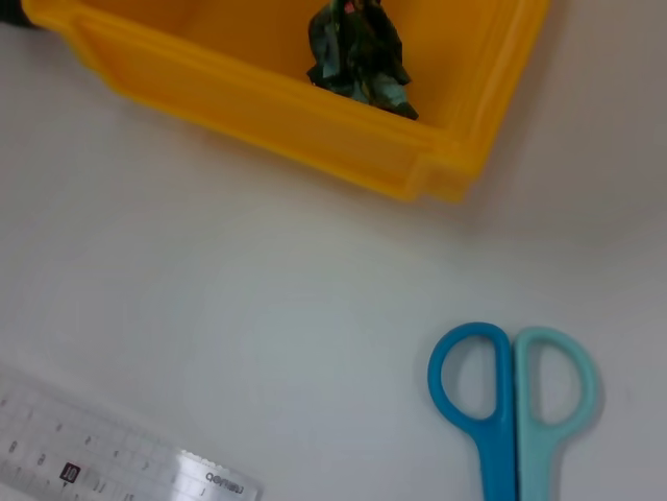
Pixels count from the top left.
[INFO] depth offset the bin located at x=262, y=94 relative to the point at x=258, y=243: -4 cm
